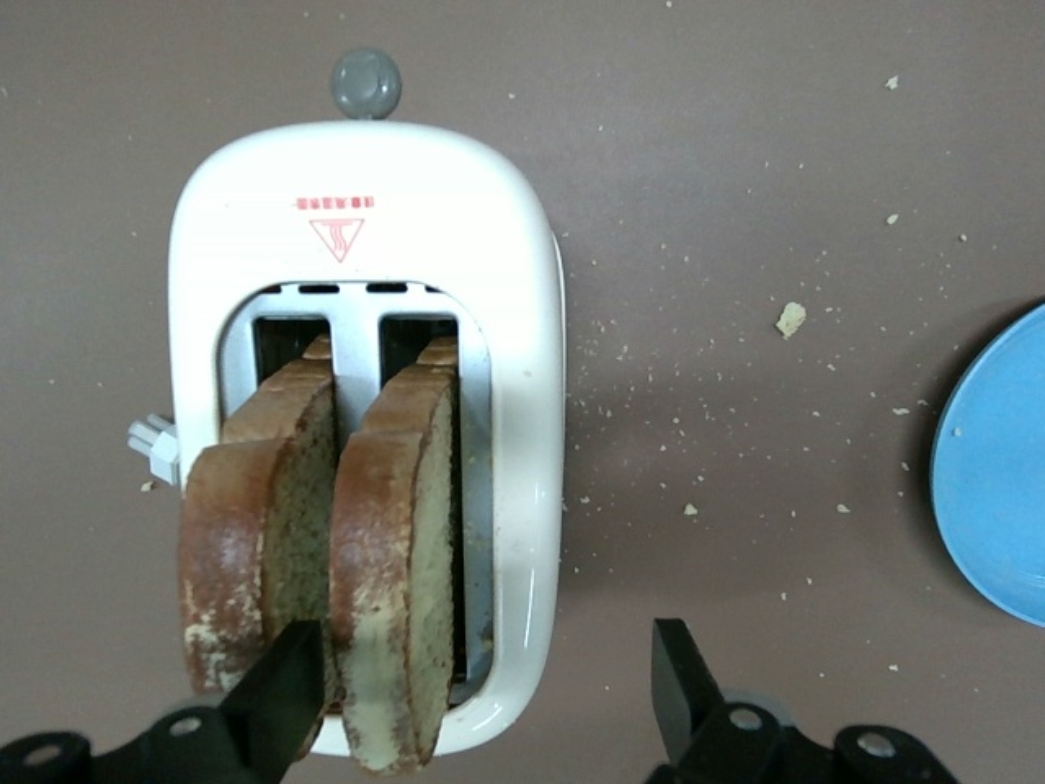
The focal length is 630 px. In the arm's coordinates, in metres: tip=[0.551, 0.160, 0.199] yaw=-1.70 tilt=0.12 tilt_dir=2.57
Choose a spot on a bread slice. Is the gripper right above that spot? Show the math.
Bread slice: at (389, 518)
Spot straight below the gripper: (504, 560)
Error right in the picture ≈ -0.021 m
Error up in the picture ≈ 0.038 m
Picture right, in the arm's axes = (cos(yaw), sin(yaw)) = (cos(-1.70), sin(-1.70)) = (-0.129, -0.992)
Picture up, in the arm's axes = (-sin(yaw), cos(yaw)) = (0.992, -0.129)
Move = error right * picture right + error up * picture up = -0.021 * (-0.129, -0.992) + 0.038 * (0.992, -0.129) = (0.040, 0.016) m
Goal = tip + move = (0.551, 0.160) + (0.040, 0.016) = (0.591, 0.176) m
Length of the move = sqrt(0.040^2 + 0.016^2) = 0.043 m
Lined up (within 0.02 m)? 0.043 >= 0.02, so no
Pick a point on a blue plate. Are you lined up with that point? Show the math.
Blue plate: at (988, 449)
Spot straight below the gripper: (504, 560)
Error right in the picture ≈ 0.260 m
Error up in the picture ≈ -0.009 m, ignoring height (the point only appears above the landing spot because of the viewpoint)
Picture right, in the arm's axes = (cos(yaw), sin(yaw)) = (cos(-1.70), sin(-1.70)) = (-0.129, -0.992)
Picture up, in the arm's axes = (-sin(yaw), cos(yaw)) = (0.992, -0.129)
Move = error right * picture right + error up * picture up = 0.260 * (-0.129, -0.992) + (-0.009) * (0.992, -0.129) = (-0.042, -0.257) m
Goal = tip + move = (0.551, 0.160) + (-0.042, -0.257) = (0.509, -0.097) m
Length of the move = sqrt((-0.042)^2 + (-0.257)^2) = 0.260 m
Lined up (within 0.02 m)? 0.260 >= 0.02, so no
